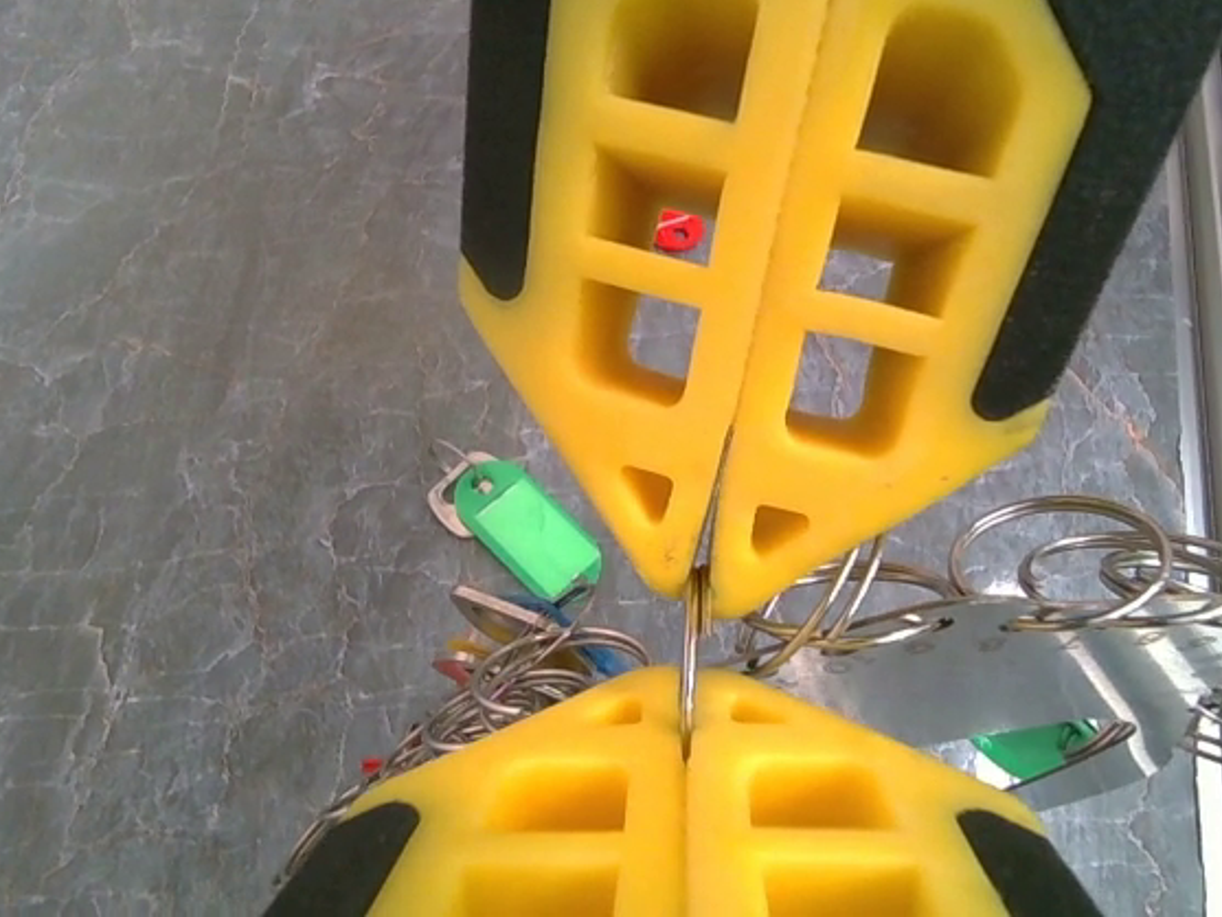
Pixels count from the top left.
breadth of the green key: 0.9 inches
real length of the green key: 1.8 inches
